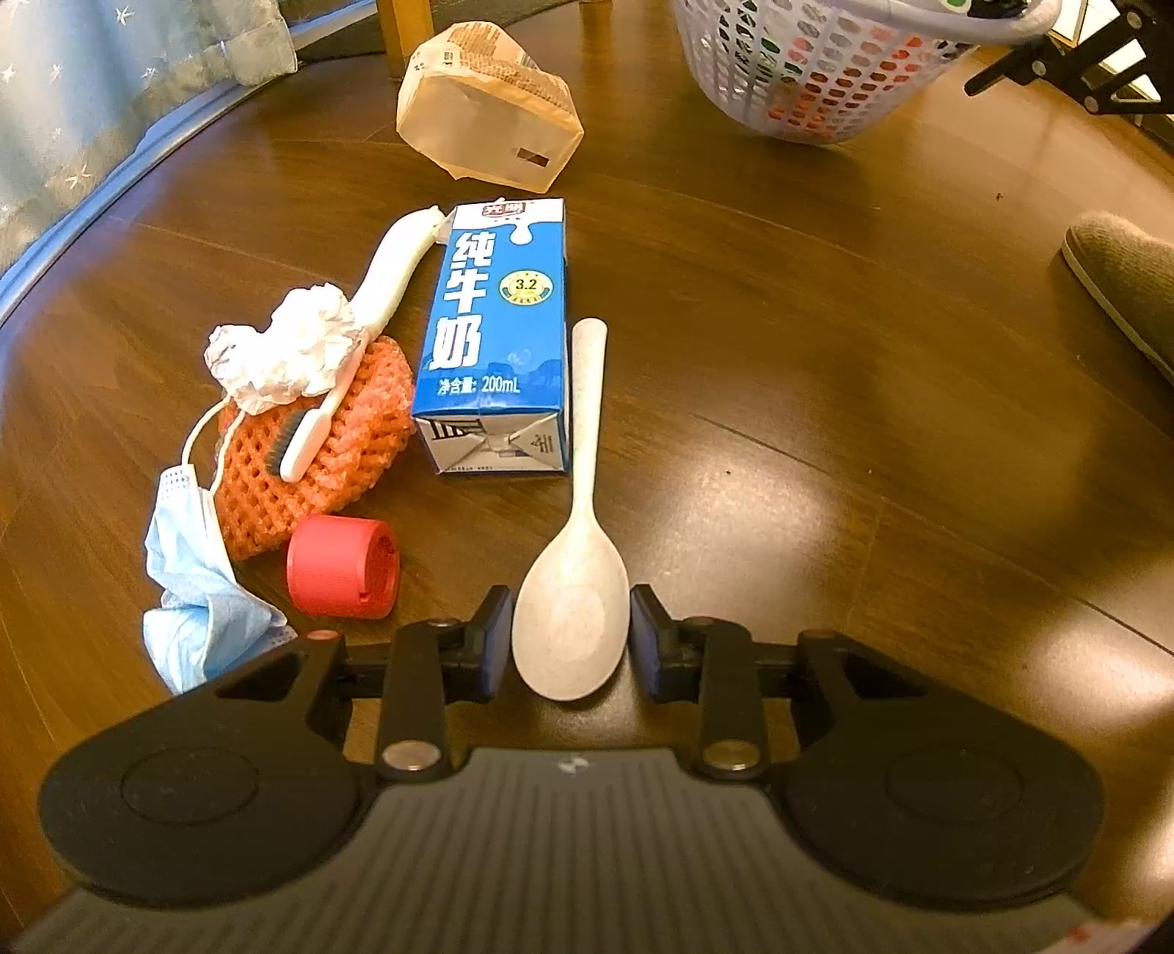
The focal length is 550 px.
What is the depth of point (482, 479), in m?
0.21
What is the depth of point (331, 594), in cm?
15.9
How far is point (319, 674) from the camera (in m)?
0.08
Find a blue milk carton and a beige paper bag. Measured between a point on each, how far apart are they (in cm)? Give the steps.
Blue milk carton: pixel (491, 402), depth ≈ 17.7 cm
Beige paper bag: pixel (478, 107), depth ≈ 23.6 cm
Difference across the image ≈ 16.8 cm
Depth difference = 23.6 - 17.7 = 5.9 cm
Distance = √(difference across the image² + depth difference²) = √(16.8² + 5.9²) = 17.8 cm
